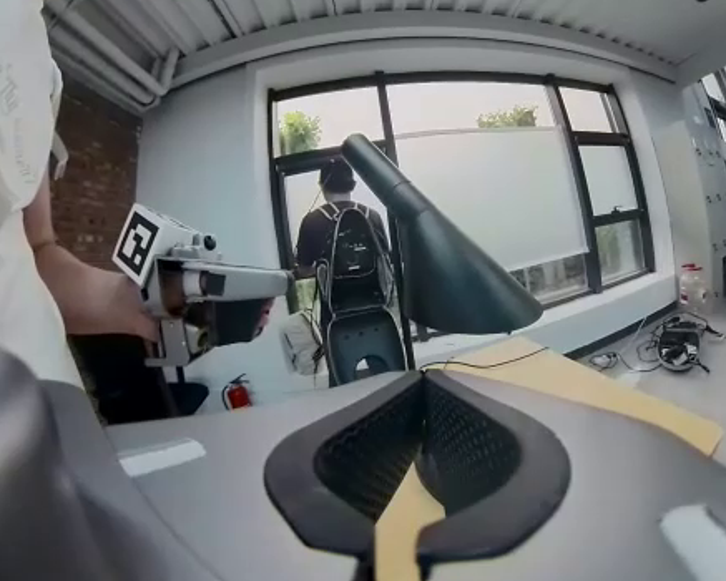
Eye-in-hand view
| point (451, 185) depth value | 69 in. |
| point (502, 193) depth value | 68 in. |
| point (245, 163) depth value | 63 in. |
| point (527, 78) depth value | 59 in. |
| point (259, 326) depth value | 12 in. |
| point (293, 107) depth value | 71 in. |
